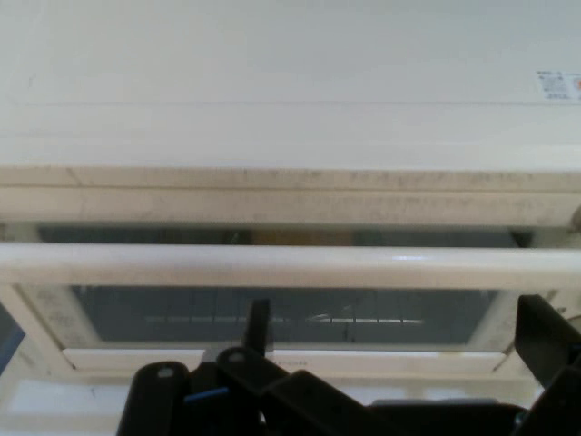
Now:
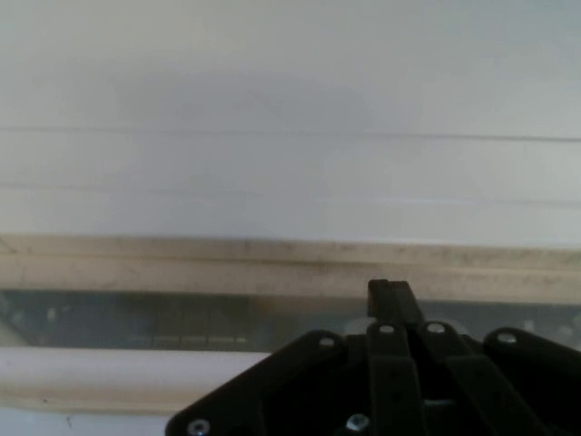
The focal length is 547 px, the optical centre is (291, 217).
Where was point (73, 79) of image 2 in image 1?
[119, 73]
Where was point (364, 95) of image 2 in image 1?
[329, 80]
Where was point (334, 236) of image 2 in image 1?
[306, 166]
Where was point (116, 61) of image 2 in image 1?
[150, 61]
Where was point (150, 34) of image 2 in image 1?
[173, 44]
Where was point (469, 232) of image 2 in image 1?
[402, 161]
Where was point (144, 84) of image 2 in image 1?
[170, 75]
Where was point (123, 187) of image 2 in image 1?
[157, 138]
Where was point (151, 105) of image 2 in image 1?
[175, 89]
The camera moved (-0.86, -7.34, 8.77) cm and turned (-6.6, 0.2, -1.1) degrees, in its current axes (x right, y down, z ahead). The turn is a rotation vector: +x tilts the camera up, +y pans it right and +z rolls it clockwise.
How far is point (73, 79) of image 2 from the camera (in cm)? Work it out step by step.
Match in image 1: (119, 73)
Lens distortion: small
Without the rotation = (119, 73) rotated by (6.6, -0.2, 1.1) degrees = (114, 0)
Disparity in y = 0 - 79 = -79 px
Pixels from centre = 0 - 217 = -217 px
Depth = (focal length * move down - pixels from centre * move ahead) / disparity = (547 * (-7.34) - (-217) * 8.77) / (-79) = (-4014.98 - (-1903.09)) / (-79) = -2111.89 / (-79) = 26.7 cm
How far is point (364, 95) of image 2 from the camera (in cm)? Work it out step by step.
Match in image 1: (329, 80)
Lens distortion: small
Without the rotation = (329, 80) rotated by (6.6, -0.2, 1.1) degrees = (332, 12)
Disparity in y = 12 - 95 = -83 px
Pixels from centre = 12 - 217 = -205 px
Depth = (focal length * move down - pixels from centre * move ahead) / disparity = (547 * (-7.34) - (-205) * 8.77) / (-83) = (-4014.98 - (-1797.85)) / (-83) = -2217.13 / (-83) = 26.7 cm
